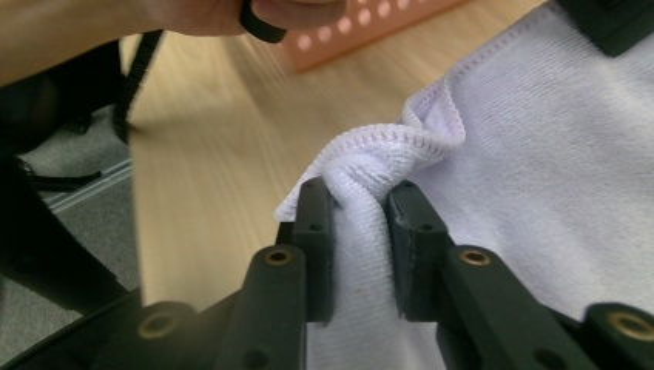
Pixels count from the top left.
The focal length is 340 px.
**Question:** Where along the depth axis is the towel at (556, 168), counting from the camera in centimetres?
**Answer:** 12.2

**Question:** I'd like the distance from the camera to point (324, 56). (Unit: centimetres)
**Answer:** 23.7

**Question:** nearer the camera? point (42, 228) or point (347, 40)
**Answer:** point (347, 40)

**Question:** Point (318, 77) closer than 50 cm to the lens?
**Answer:** yes

**Question:** Distance of point (380, 236) from the lens in centimetres?
**Answer:** 8.6

**Question:** Need depth of point (353, 199) from the camera. (Unit: centimetres)
**Answer:** 9.2

